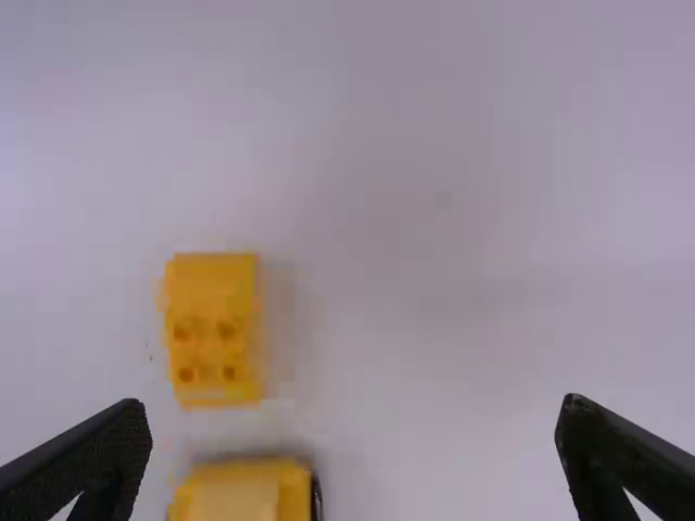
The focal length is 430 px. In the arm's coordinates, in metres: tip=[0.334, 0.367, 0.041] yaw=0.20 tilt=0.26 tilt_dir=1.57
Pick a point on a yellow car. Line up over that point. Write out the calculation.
Yellow car: at (268, 488)
Spot straight below the gripper: (341, 318)
Gap right in the picture ≈ -0.029 m
Gap up in the picture ≈ -0.059 m
Picture right, in the arm's axes = (cos(yaw), sin(yaw)) = (cos(0.20), sin(0.20)) = (0.980, 0.199)
Picture up, in the arm's axes = (-sin(yaw), cos(yaw)) = (-0.199, 0.980)
Move = gap right × picture right + gap up × picture up = -0.029 × (0.980, 0.199) + (-0.059) × (-0.199, 0.980) = (-0.017, -0.064) m
New position = tip + move = (0.334, 0.367) + (-0.017, -0.064) = (0.317, 0.303) m
Length of the move = √((-0.017)² + (-0.064)²) = 0.066 m
Lined up before the move (within 0.02 m)? 0.066 ≥ 0.02, so no
